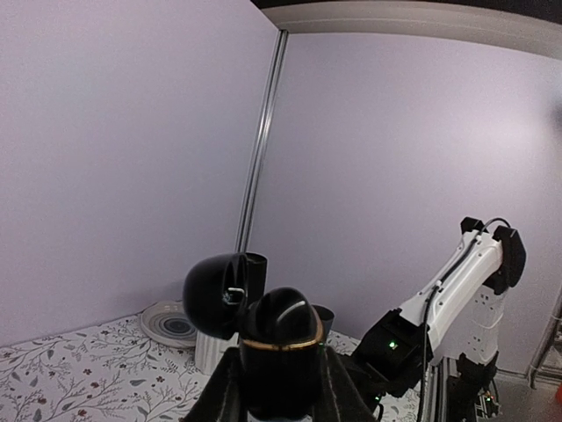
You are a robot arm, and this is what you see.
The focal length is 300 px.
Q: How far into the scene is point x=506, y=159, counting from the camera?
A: 63.7 cm
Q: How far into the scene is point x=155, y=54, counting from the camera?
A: 58.3 cm
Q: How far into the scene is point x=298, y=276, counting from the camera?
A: 93.8 cm
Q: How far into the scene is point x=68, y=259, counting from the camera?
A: 50.3 cm
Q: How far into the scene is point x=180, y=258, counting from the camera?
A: 80.1 cm
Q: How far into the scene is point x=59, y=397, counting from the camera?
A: 33.0 cm
